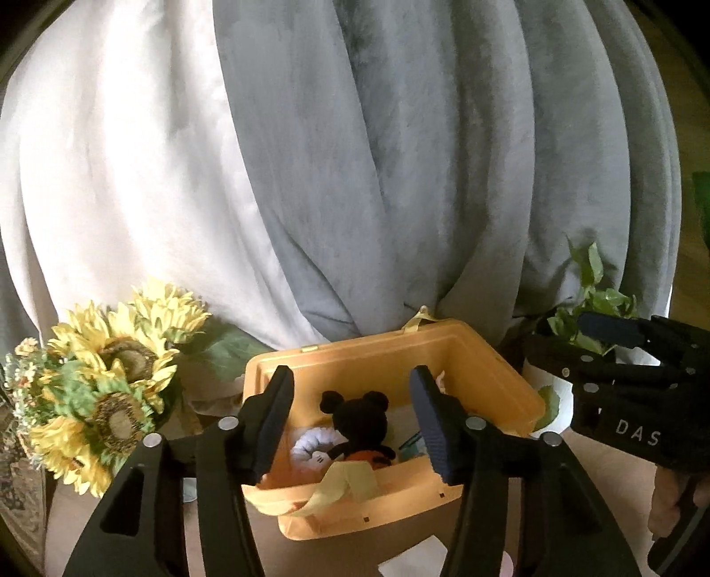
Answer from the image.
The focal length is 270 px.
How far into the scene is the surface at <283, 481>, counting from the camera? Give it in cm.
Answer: Approx. 23.5 cm.
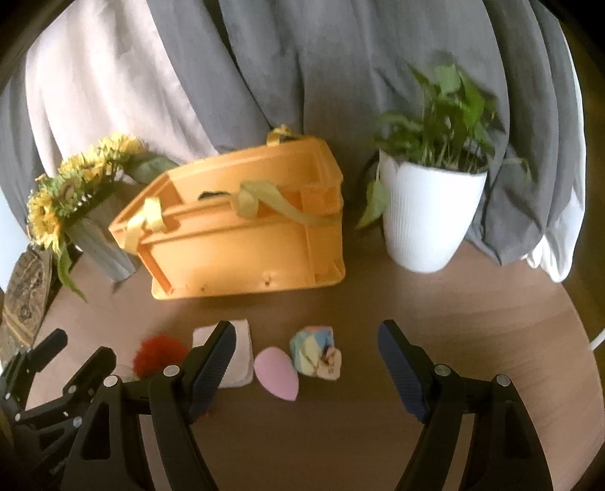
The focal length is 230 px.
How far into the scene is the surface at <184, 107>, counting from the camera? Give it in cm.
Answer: Approx. 34.0 cm.
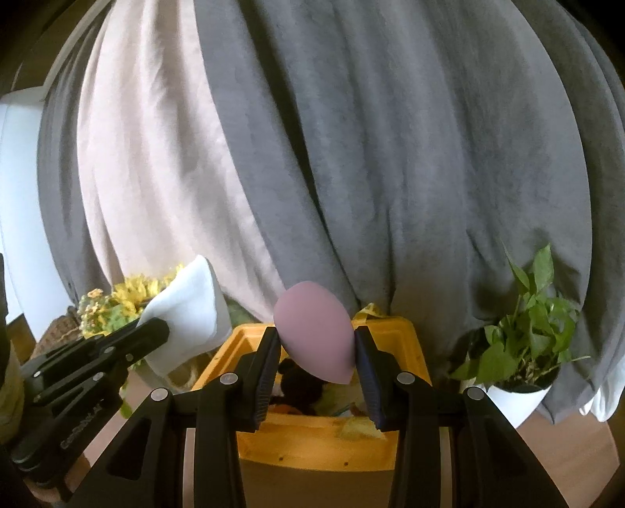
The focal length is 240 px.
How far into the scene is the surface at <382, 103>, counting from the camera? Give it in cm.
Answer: Approx. 26.4 cm.
